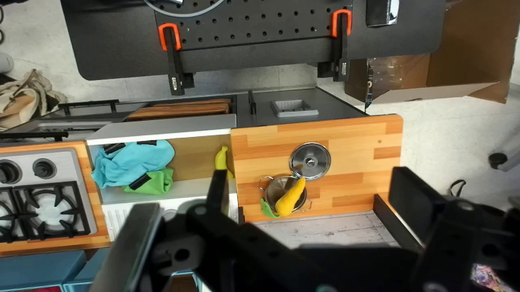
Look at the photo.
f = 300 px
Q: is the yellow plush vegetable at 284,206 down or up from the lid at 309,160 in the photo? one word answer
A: Down
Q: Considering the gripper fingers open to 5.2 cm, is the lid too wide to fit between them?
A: Yes
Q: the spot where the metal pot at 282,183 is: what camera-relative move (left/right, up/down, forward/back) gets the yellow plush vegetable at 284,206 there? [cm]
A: Left 0.2 cm, then up 4.7 cm, then forward 3.3 cm
